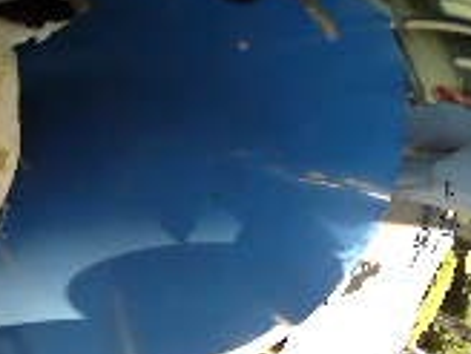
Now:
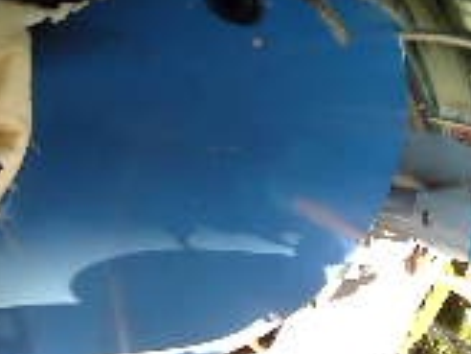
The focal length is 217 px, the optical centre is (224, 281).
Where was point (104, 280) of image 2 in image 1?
[104, 291]
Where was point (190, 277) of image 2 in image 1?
[200, 281]
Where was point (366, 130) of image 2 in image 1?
[366, 117]
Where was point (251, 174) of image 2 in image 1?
[257, 164]
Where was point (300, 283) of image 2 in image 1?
[308, 280]
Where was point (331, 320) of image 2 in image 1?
[339, 319]
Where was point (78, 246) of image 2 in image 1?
[72, 253]
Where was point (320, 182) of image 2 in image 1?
[327, 171]
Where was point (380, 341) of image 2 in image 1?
[388, 334]
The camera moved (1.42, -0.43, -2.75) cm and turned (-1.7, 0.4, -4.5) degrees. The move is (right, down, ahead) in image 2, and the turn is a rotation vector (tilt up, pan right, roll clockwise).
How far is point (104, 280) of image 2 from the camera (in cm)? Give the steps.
Same point in image 1: (104, 291)
Lens distortion: too large to triangulate
Depth by eye ≈ 22.6 cm
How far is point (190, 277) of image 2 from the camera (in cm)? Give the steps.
Same point in image 1: (200, 281)
Lens distortion: small
Corrected for the turn = (200, 281) rotated by (1.7, -0.4, 4.5) degrees = (199, 273)
Parallax in x = 199 - 190 = 9 px, too small to triangulate
Depth by eye ≈ 28.4 cm
